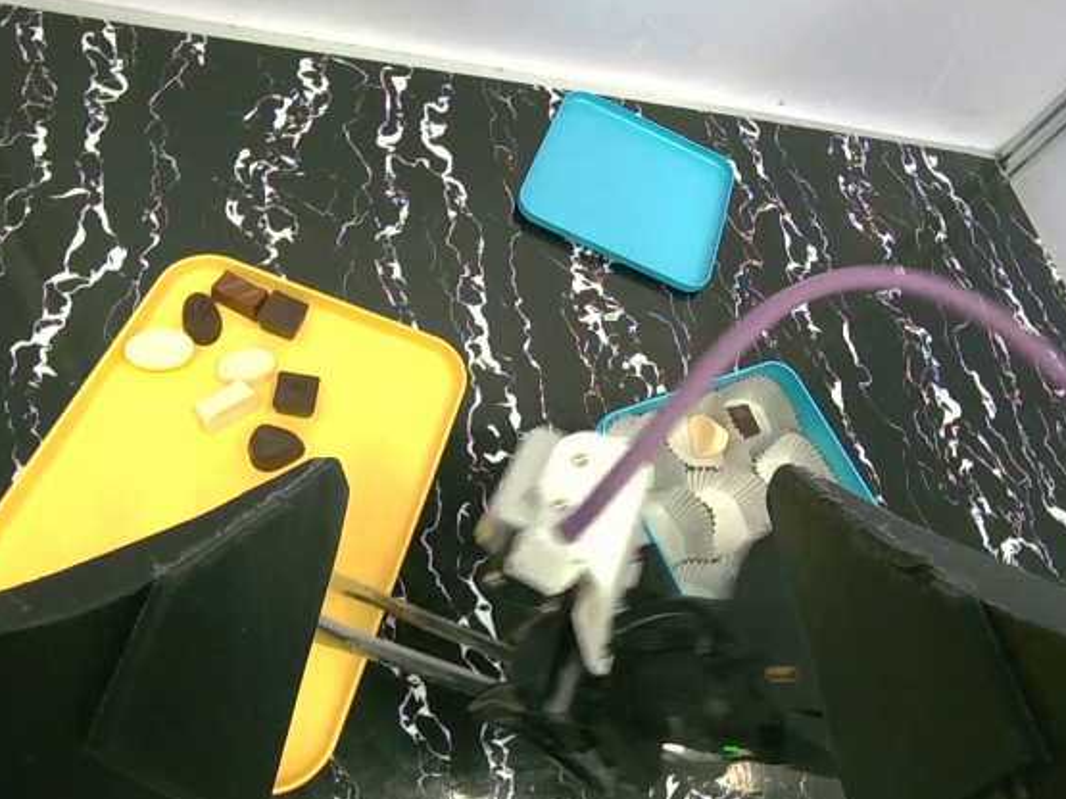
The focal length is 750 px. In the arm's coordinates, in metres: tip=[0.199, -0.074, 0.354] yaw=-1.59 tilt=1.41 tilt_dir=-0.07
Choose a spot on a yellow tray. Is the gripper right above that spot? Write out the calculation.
Yellow tray: pixel (127, 467)
Where the gripper would land: (383, 708)
Gap right in the picture ≈ -0.169 m
Gap up in the picture ≈ 0.126 m
Picture right, in the arm's axes = (cos(yaw), sin(yaw)) = (cos(-1.59), sin(-1.59)) = (-0.019, -1.000)
Picture up, in the arm's axes = (-sin(yaw), cos(yaw)) = (1.000, -0.019)
Move = gap right × picture right + gap up × picture up = -0.169 × (-0.019, -1.000) + 0.126 × (1.000, -0.019) = (0.129, 0.167) m
New position = tip + move = (0.199, -0.074) + (0.129, 0.167) = (0.328, 0.093) m
Length of the move = √(0.129² + 0.167²) = 0.211 m
Lined up (within 0.02 m)? 0.211 ≥ 0.02, so no
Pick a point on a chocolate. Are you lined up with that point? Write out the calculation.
Chocolate: pixel (233, 290)
Where the gripper would land: (383, 708)
Gap right in the picture ≈ -0.137 m
Gap up in the picture ≈ 0.257 m
Picture right, in the arm's axes = (cos(yaw), sin(yaw)) = (cos(-1.59), sin(-1.59)) = (-0.019, -1.000)
Picture up, in the arm's axes = (-sin(yaw), cos(yaw)) = (1.000, -0.019)
Move = gap right × picture right + gap up × picture up = -0.137 × (-0.019, -1.000) + 0.257 × (1.000, -0.019) = (0.260, 0.132) m
New position = tip + move = (0.199, -0.074) + (0.260, 0.132) = (0.459, 0.058) m
Length of the move = √(0.260² + 0.132²) = 0.292 m
Lined up (within 0.02 m)? 0.292 ≥ 0.02, so no
